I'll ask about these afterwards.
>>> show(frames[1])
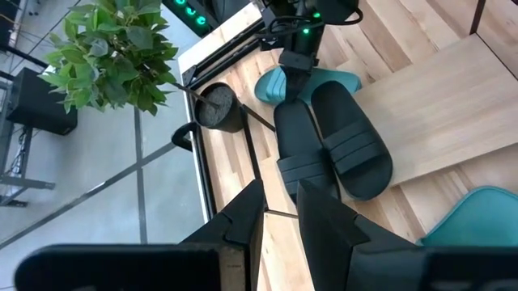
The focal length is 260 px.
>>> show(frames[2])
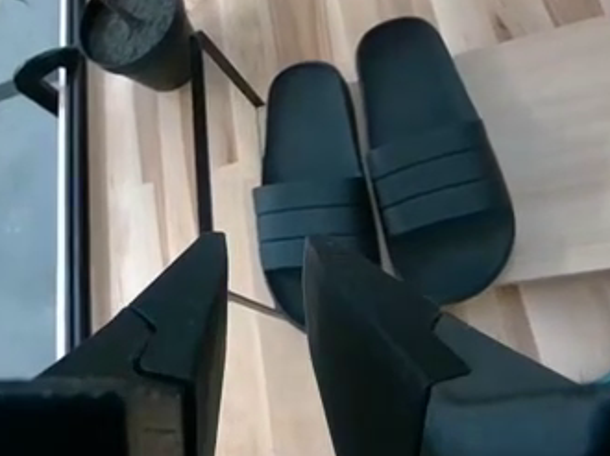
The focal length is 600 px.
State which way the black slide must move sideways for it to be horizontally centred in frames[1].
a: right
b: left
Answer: b
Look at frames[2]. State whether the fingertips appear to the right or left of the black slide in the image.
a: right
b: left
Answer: b
